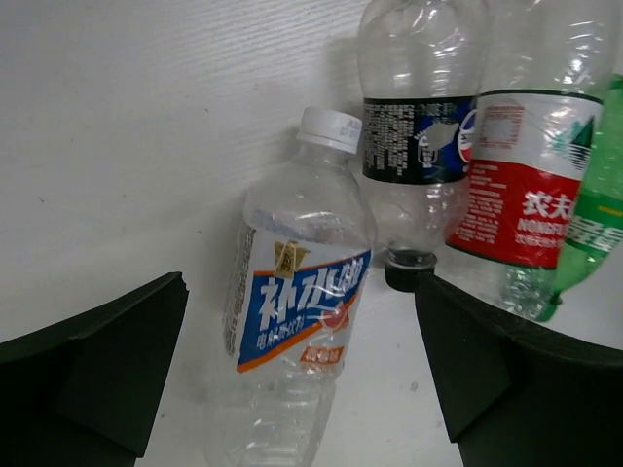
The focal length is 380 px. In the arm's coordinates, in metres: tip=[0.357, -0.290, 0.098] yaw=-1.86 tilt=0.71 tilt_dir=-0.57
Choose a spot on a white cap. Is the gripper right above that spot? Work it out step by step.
White cap: pixel (325, 126)
Going straight down, the gripper lands at: (291, 267)
Offset right in the image ~ 0.021 m
Offset up in the image ~ 0.060 m
Image right, in the arm's axes = (cos(yaw), sin(yaw)) = (cos(-1.86), sin(-1.86)) = (-0.285, -0.958)
Image up, in the arm's axes = (-sin(yaw), cos(yaw)) = (0.958, -0.285)
Move = offset right * image right + offset up * image up = 0.021 * (-0.285, -0.958) + 0.060 * (0.958, -0.285) = (0.051, -0.037) m
Goal = tip + move = (0.357, -0.290) + (0.051, -0.037) = (0.408, -0.327) m
Distance to move = sqrt(0.051**2 + (-0.037)**2) = 0.063 m
Lined up (within 0.02 m)? 0.063 >= 0.02, so no
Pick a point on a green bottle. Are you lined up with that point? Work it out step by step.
Green bottle: pixel (596, 229)
Going straight down, the gripper lands at: (291, 267)
Offset right in the image ~ 0.183 m
Offset up in the image ~ 0.006 m
Image right, in the arm's axes = (cos(yaw), sin(yaw)) = (cos(-1.86), sin(-1.86)) = (-0.285, -0.958)
Image up, in the arm's axes = (-sin(yaw), cos(yaw)) = (0.958, -0.285)
Move = offset right * image right + offset up * image up = 0.183 * (-0.285, -0.958) + 0.006 * (0.958, -0.285) = (-0.046, -0.177) m
Goal = tip + move = (0.357, -0.290) + (-0.046, -0.177) = (0.311, -0.467) m
Distance to move = sqrt((-0.046)**2 + (-0.177)**2) = 0.183 m
Lined up (within 0.02 m)? 0.183 >= 0.02, so no
